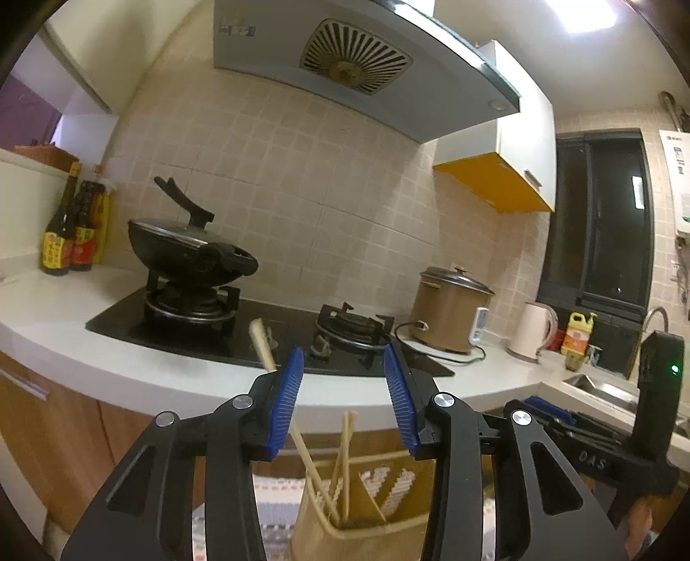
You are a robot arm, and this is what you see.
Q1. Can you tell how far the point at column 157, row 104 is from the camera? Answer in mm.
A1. 559 mm

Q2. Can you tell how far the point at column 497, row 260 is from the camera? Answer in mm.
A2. 1206 mm

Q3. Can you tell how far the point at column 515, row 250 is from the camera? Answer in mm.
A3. 1115 mm

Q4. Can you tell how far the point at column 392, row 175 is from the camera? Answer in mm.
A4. 945 mm

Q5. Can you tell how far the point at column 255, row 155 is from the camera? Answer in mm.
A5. 745 mm

